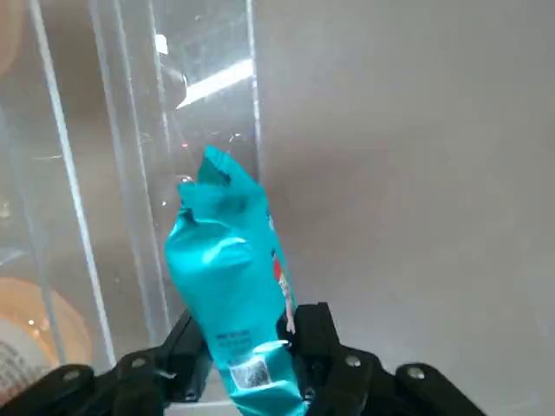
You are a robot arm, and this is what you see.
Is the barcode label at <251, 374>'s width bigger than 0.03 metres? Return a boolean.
false

